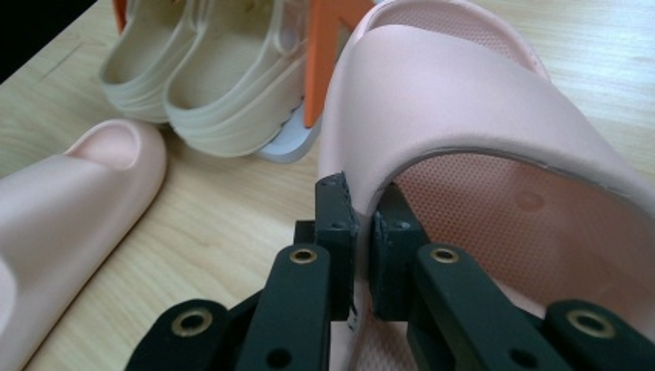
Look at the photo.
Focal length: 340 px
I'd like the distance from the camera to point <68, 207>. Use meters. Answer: 0.247 m
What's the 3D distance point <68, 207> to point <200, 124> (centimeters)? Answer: 11.9 cm
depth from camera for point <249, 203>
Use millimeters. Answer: 262 mm
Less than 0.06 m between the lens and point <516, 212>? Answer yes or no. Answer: no
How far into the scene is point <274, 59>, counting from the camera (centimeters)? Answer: 24.4 cm
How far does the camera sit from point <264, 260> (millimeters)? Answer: 234 mm
